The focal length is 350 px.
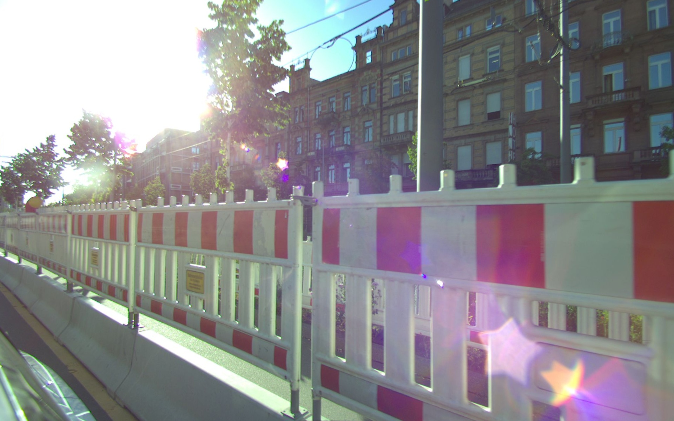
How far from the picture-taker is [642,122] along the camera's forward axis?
855 inches

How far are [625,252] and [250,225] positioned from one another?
134 feet

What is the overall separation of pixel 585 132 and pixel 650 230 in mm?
7128

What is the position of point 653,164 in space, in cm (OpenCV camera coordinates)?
(1887, -257, 2057)

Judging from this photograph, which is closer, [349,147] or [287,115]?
[287,115]

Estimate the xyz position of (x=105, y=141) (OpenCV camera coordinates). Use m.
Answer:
(-9.80, -2.85, 15.18)

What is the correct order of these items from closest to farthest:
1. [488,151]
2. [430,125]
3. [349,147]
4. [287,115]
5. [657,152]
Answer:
[287,115] < [430,125] < [657,152] < [488,151] < [349,147]

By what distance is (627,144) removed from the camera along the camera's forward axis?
72.7 feet

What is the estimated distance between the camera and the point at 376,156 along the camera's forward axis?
101ft

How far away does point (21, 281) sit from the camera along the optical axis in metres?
6.76

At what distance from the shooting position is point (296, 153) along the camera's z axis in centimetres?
4362

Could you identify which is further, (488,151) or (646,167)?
(488,151)

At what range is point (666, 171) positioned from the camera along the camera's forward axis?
2094 centimetres

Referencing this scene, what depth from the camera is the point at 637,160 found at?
20911mm

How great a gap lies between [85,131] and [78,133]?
0.99m

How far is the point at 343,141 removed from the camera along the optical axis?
38.8 m

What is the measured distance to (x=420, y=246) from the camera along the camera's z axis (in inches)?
530

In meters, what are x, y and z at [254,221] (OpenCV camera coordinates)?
(-10.93, 1.73, 49.53)

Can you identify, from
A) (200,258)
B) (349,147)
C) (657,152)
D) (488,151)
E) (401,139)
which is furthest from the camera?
(349,147)

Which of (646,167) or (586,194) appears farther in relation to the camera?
(586,194)

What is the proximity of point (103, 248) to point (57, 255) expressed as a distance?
6052mm

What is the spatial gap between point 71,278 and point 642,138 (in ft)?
96.5

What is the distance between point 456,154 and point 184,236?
23.0 metres
